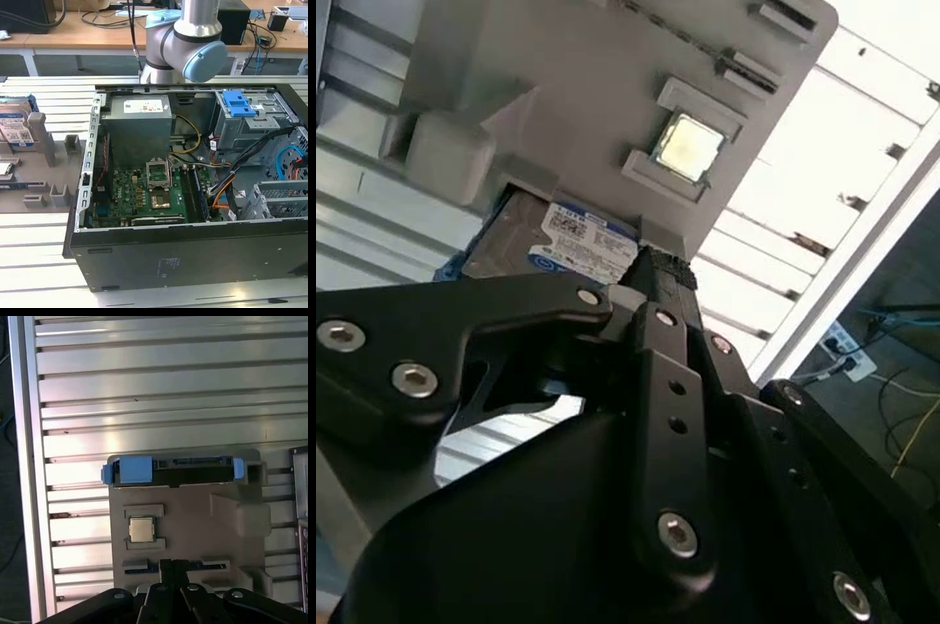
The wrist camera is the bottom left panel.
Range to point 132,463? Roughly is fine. 21 cm
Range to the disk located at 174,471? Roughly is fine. 21 cm
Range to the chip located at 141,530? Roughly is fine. 34 cm
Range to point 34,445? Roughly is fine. 36 cm
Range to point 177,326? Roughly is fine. 37 cm
